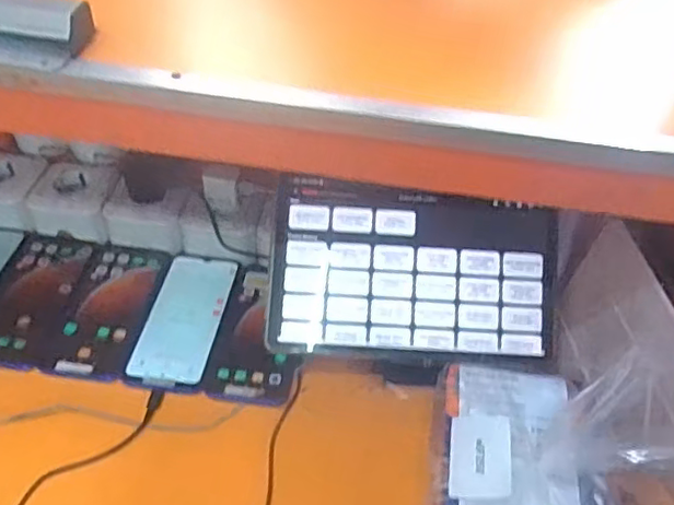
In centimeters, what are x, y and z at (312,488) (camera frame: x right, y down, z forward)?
(-2.0, 19.0, 52.8)

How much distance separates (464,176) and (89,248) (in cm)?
42.7

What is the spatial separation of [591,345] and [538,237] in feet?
0.348

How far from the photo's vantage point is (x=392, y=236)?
0.582 m

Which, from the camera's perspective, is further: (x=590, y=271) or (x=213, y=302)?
(x=213, y=302)

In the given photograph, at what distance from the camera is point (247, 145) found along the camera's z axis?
917mm

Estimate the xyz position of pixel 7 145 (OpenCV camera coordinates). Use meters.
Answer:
(-0.371, -0.120, 0.746)

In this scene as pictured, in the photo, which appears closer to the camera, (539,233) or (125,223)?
(539,233)

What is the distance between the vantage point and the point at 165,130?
89.6 centimetres

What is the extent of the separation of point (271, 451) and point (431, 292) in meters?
0.194

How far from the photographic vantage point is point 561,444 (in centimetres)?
43.7

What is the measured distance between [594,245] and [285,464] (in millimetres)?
317

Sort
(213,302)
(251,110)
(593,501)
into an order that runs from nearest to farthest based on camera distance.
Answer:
(593,501), (213,302), (251,110)

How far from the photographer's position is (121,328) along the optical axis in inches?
24.67

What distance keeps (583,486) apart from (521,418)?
5.8cm

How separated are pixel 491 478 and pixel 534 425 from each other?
5.2 centimetres

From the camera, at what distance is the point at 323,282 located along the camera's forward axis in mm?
578

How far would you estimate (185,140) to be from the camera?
91.0 cm

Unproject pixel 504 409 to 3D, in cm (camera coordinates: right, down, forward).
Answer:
(11.8, 11.0, 45.6)

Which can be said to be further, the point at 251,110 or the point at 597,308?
the point at 251,110

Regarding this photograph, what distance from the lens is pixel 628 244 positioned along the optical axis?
1.672 ft

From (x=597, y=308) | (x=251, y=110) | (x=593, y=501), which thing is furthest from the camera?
(x=251, y=110)

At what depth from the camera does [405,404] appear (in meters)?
0.583
